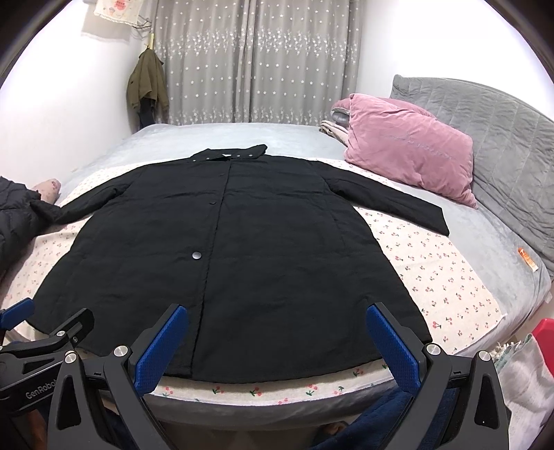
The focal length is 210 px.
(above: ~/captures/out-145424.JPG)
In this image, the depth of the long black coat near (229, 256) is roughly 31 centimetres.
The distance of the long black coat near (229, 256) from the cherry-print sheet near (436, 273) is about 38 centimetres.
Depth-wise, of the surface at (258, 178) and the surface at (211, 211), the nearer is the surface at (211, 211).
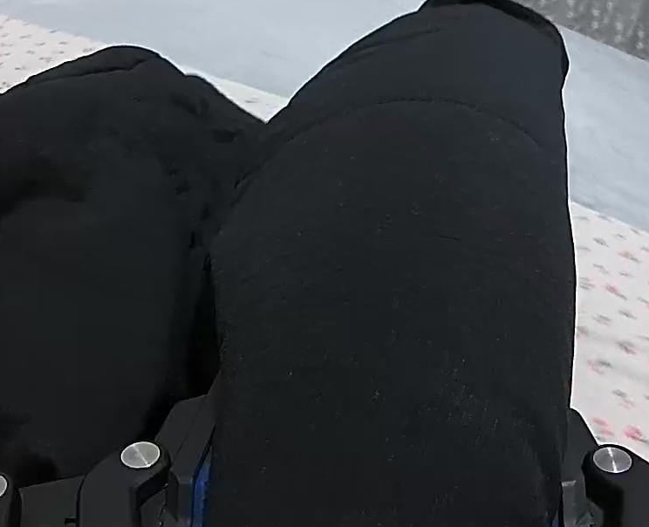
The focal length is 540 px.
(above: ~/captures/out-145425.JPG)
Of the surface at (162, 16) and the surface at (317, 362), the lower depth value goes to the surface at (317, 362).
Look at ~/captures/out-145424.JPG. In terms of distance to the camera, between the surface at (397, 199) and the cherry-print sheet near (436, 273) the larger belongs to the surface at (397, 199).
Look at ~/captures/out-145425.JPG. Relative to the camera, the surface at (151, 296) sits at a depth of 13 centimetres.
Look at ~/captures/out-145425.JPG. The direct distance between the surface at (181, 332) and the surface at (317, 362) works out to 6 centimetres.
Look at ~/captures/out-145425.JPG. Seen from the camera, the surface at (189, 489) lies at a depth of 7 centimetres.
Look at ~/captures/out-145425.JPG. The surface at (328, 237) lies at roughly 9 centimetres from the camera.
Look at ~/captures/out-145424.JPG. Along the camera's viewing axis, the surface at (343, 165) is 73 centimetres out.
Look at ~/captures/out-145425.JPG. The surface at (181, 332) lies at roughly 13 centimetres from the camera.
